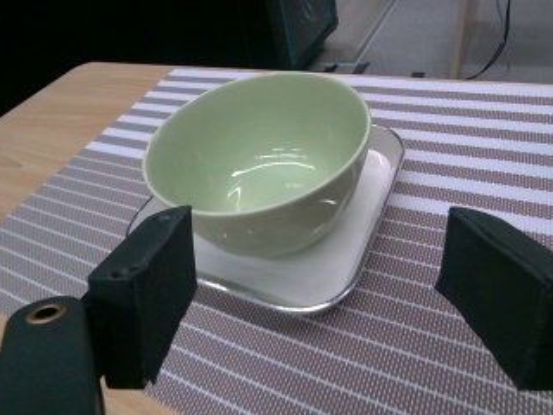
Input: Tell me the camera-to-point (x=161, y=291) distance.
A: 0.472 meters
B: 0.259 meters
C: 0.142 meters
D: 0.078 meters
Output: D
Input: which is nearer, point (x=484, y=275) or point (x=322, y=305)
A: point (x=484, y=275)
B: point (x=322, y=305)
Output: A
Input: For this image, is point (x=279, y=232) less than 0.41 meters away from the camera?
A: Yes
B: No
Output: A
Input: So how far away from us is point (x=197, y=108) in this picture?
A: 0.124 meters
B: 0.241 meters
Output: B
